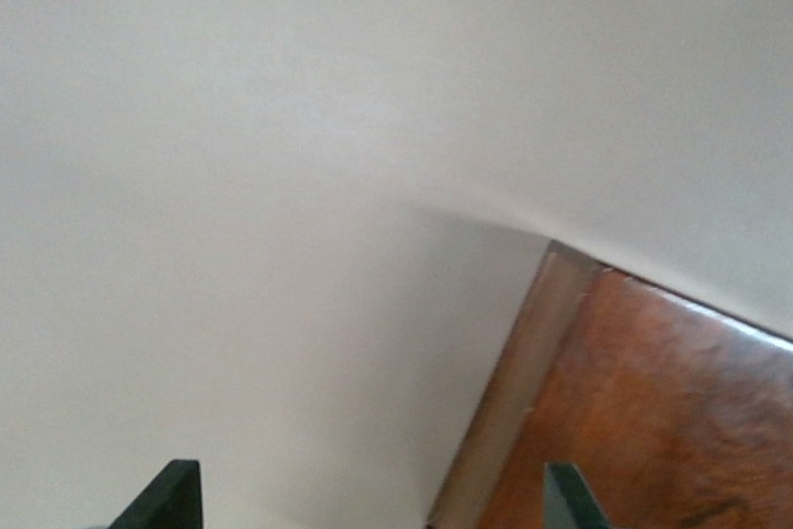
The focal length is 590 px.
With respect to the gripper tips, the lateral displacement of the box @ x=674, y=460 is 193 millimetres right.
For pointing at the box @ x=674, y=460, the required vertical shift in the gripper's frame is down.
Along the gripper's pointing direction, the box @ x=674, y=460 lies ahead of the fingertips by 229 millimetres.
